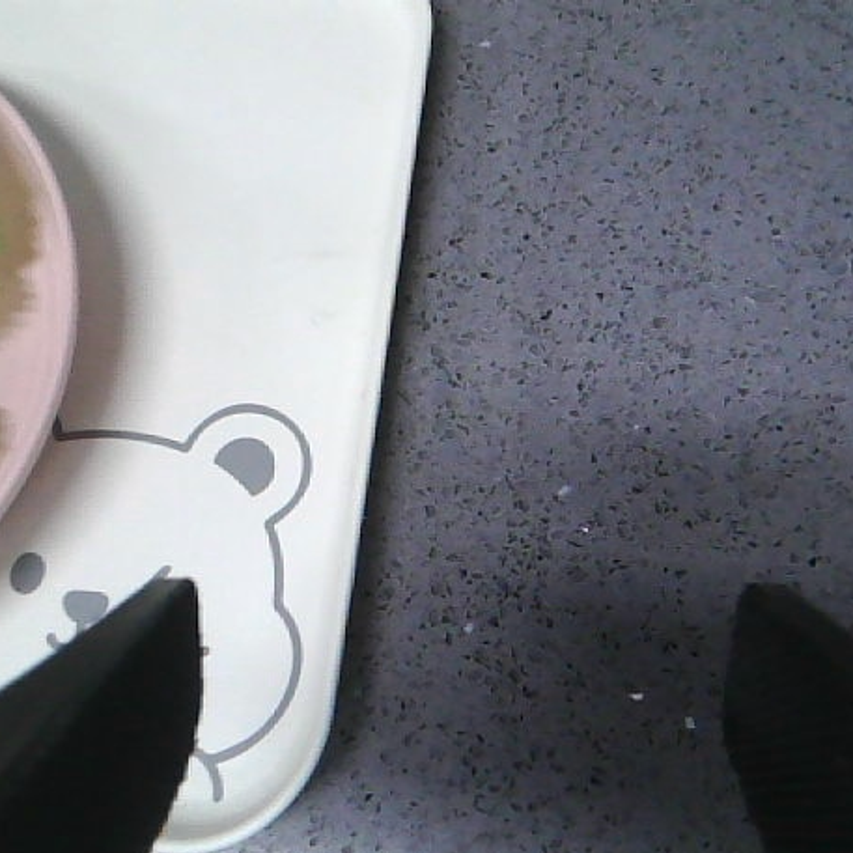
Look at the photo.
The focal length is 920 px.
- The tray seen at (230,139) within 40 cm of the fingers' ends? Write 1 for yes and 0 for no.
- 1
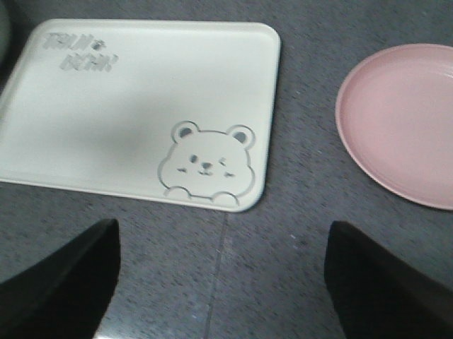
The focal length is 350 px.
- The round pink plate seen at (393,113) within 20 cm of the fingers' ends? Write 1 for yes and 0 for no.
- 0
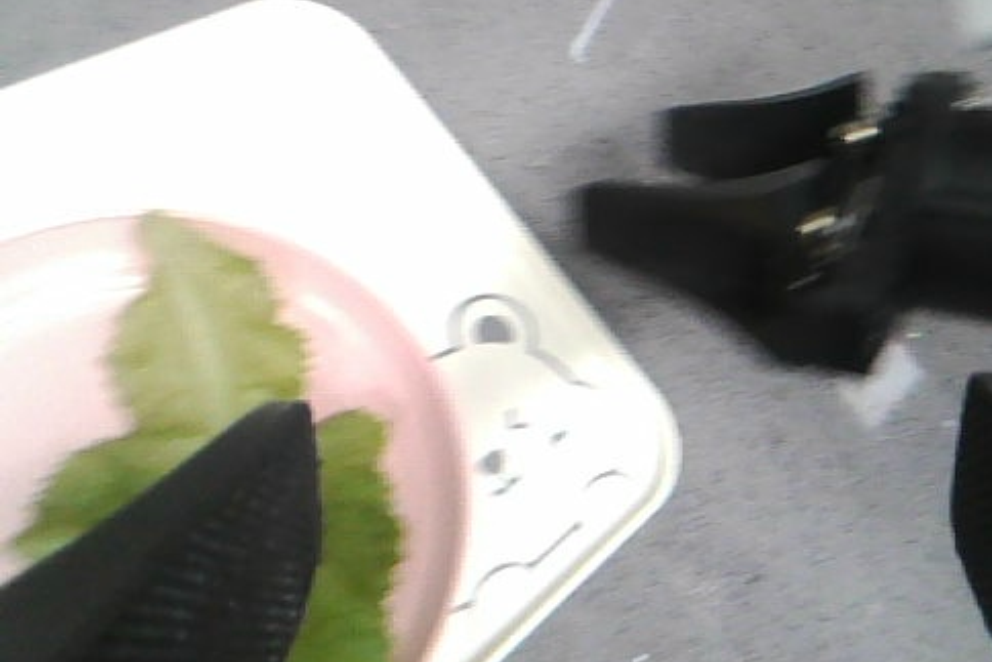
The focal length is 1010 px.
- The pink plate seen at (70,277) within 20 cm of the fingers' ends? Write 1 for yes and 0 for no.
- 0
